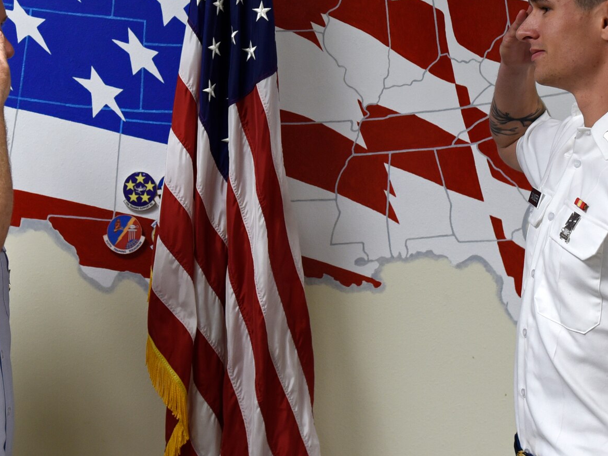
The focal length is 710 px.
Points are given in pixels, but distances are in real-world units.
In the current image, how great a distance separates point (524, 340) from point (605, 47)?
0.57 meters

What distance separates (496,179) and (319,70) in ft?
1.82

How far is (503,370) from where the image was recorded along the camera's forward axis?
6.33ft

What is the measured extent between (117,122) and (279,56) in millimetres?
463

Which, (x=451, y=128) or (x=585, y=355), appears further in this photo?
(x=451, y=128)

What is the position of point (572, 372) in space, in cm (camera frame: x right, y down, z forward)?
(47, 25, 126)

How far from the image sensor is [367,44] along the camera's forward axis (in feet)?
6.24

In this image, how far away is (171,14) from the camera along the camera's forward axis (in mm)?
1848

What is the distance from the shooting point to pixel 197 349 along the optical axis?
1686mm

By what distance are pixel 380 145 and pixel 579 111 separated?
495 millimetres

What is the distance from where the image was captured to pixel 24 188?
1.82 metres

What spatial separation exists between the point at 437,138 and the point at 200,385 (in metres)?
0.90

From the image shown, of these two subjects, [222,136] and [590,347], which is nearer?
[590,347]

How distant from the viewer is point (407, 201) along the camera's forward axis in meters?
1.92

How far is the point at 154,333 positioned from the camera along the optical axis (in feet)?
5.37

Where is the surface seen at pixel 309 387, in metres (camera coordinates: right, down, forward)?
(0.01, 0.39, 1.73)

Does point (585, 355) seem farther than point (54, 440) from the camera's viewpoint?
No

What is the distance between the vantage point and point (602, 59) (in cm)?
135

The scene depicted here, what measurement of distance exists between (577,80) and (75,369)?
1380 millimetres

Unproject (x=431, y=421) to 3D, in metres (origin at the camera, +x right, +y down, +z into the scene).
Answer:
(0.34, 0.52, 1.92)

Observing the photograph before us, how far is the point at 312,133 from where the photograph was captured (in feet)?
6.23
